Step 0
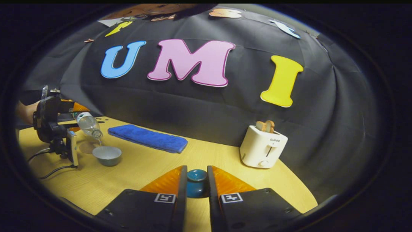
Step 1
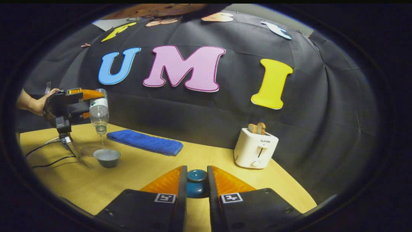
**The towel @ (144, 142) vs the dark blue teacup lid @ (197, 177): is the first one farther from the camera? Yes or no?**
Yes.

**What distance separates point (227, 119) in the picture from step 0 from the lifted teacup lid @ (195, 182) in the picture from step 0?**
Around 455 millimetres.

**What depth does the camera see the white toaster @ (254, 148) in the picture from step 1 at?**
Around 351 millimetres.

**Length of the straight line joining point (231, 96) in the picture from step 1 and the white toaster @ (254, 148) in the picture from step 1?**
Around 296 millimetres.

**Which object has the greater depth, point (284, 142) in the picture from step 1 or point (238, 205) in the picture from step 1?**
Point (284, 142) in the picture from step 1.

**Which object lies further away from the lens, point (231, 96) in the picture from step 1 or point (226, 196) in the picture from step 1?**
Point (231, 96) in the picture from step 1.

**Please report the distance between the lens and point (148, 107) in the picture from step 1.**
Around 595 millimetres.

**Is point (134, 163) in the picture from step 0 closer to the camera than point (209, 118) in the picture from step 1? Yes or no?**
Yes.

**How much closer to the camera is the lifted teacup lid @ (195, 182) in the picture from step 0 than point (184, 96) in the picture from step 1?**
458 millimetres.

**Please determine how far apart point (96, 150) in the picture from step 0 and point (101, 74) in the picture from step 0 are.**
Around 706 millimetres.

